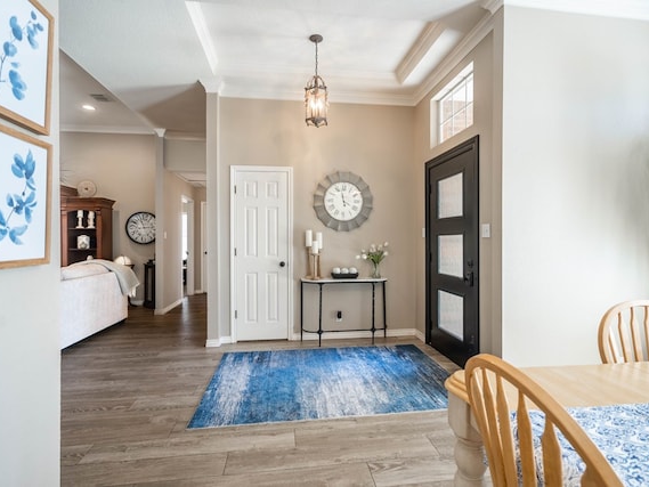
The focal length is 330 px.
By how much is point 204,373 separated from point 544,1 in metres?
3.99

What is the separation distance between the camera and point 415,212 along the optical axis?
408 cm

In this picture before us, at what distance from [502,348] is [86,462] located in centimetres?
265

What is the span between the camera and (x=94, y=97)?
4544 mm

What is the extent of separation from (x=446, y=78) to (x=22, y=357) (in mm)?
3795

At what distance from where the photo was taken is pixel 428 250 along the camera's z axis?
3.76 metres

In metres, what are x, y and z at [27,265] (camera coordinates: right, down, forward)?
(-1.01, 0.07, 1.15)

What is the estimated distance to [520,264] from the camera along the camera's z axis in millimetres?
2366

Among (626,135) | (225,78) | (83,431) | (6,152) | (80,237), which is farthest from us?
(80,237)

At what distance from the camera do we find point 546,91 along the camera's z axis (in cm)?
239

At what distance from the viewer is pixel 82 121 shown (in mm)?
5491

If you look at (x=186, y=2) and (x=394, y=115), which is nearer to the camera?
(x=186, y=2)

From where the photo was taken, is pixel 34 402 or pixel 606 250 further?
pixel 606 250

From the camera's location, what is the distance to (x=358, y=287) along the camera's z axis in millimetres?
4047

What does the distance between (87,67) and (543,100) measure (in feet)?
13.5

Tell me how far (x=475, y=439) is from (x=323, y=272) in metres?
3.04

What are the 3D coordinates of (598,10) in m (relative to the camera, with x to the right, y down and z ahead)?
(2.05, -1.74, 2.42)

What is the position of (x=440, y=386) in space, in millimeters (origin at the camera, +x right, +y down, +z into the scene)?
(952, 1164, 2673)

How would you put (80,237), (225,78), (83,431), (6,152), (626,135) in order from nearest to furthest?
(6,152), (83,431), (626,135), (225,78), (80,237)

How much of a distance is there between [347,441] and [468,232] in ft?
6.58

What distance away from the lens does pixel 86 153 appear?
580 cm

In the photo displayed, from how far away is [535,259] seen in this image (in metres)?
2.38

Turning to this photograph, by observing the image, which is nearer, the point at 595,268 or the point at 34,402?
the point at 34,402
